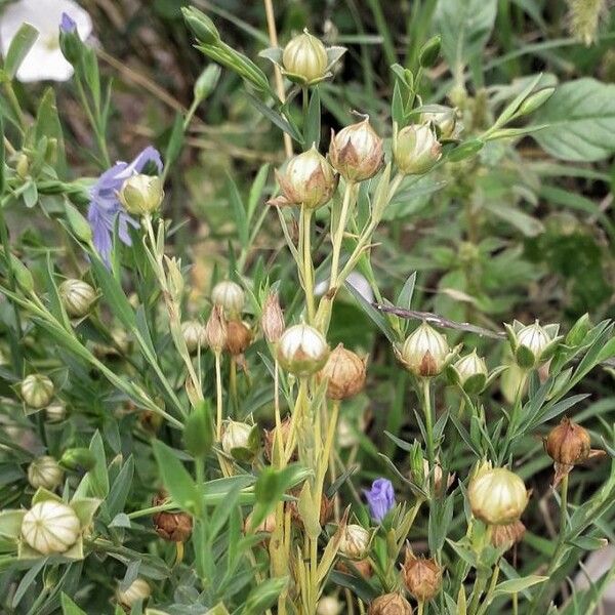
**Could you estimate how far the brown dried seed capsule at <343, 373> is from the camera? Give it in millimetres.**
188 mm

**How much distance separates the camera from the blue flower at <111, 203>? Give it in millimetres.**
232 mm

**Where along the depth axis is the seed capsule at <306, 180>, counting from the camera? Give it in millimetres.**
186 mm

